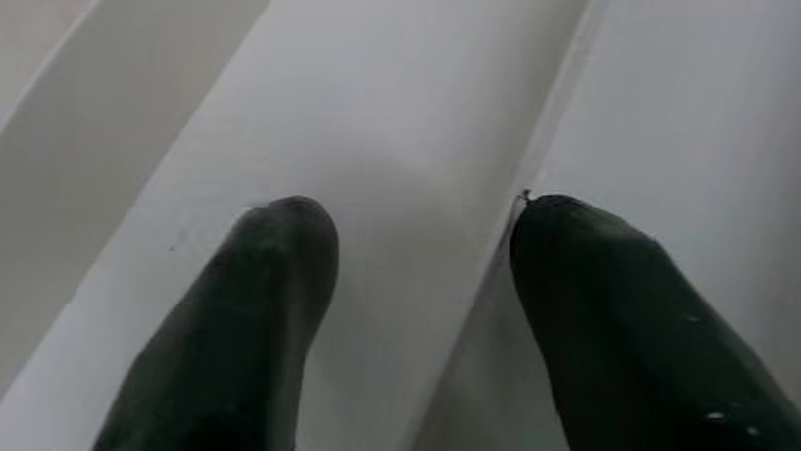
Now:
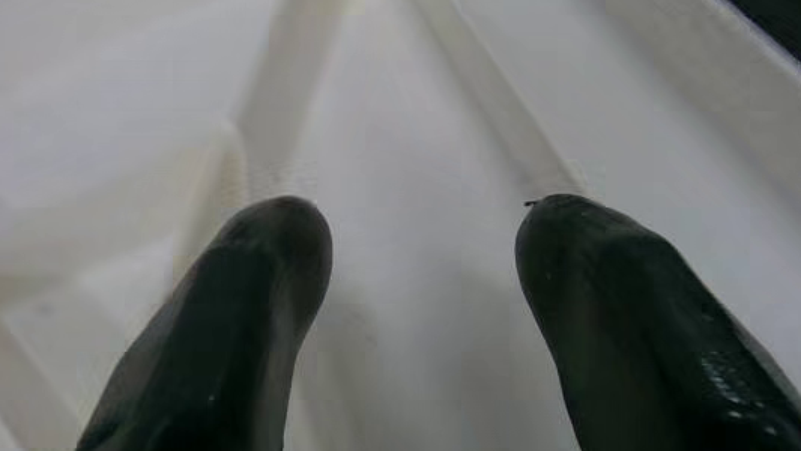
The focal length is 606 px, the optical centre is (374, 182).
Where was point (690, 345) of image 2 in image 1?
on the gripper
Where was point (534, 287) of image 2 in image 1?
on the gripper
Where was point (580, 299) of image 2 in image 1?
on the gripper
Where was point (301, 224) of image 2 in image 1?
on the gripper
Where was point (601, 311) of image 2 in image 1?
on the gripper
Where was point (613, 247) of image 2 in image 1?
on the gripper
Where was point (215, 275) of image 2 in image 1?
on the gripper
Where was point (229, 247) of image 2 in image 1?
on the gripper
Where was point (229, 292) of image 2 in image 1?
on the gripper
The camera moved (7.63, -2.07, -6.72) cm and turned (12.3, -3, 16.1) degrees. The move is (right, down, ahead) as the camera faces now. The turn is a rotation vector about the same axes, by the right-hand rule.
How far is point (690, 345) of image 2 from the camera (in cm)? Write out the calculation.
Match in image 1: it moves with the camera, so can't triangulate
Depth by eye ≈ 6.0 cm
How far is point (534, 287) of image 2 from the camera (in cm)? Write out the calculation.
Match in image 1: it moves with the camera, so can't triangulate
Depth by eye ≈ 9.5 cm
